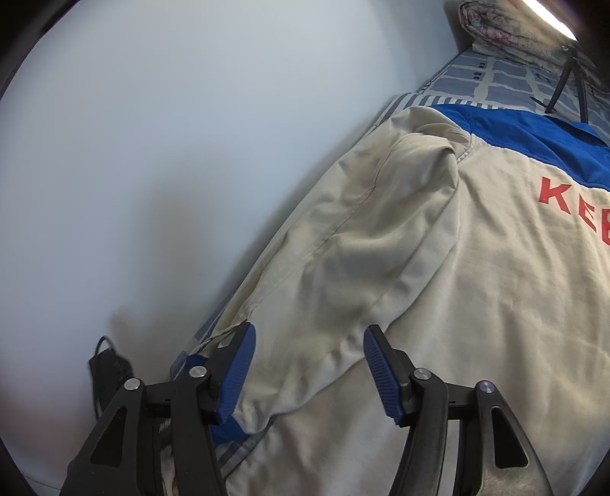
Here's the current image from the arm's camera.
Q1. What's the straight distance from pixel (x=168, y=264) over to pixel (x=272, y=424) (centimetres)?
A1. 18.6

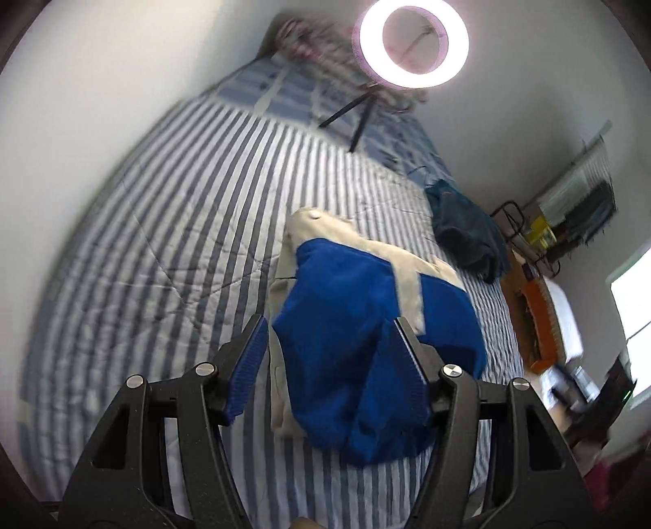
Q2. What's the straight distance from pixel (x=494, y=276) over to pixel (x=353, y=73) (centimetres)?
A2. 95.8

